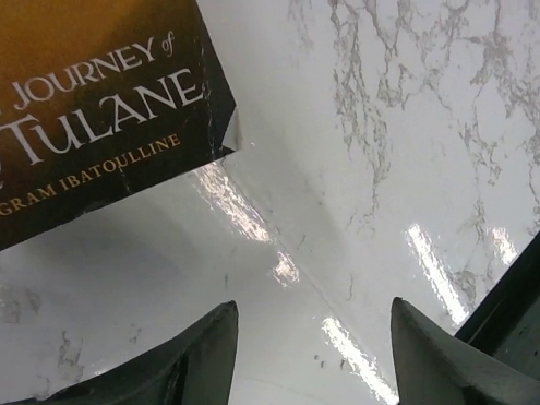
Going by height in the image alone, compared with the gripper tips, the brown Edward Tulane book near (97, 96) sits higher.
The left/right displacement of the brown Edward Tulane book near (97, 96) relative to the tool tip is 5 centimetres to the left.
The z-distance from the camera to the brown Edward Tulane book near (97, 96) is 11 centimetres.
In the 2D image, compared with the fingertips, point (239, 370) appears lower.
